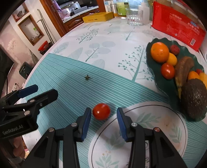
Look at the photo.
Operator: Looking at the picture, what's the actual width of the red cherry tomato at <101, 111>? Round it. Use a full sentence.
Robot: To grasp the red cherry tomato at <101, 111>, the gripper must open about 3 cm.
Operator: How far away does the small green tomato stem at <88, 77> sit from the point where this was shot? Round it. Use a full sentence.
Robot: Seen from the camera, the small green tomato stem at <88, 77> lies at a depth of 17 cm.
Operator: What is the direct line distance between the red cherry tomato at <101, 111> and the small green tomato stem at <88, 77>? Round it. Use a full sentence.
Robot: The vector from the red cherry tomato at <101, 111> to the small green tomato stem at <88, 77> has a length of 9 cm.
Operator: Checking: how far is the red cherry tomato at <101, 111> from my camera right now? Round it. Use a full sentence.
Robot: In camera coordinates, the red cherry tomato at <101, 111> has a depth of 11 cm.
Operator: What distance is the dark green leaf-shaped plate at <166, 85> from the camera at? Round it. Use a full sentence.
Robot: In this image, the depth of the dark green leaf-shaped plate at <166, 85> is roughly 11 cm.
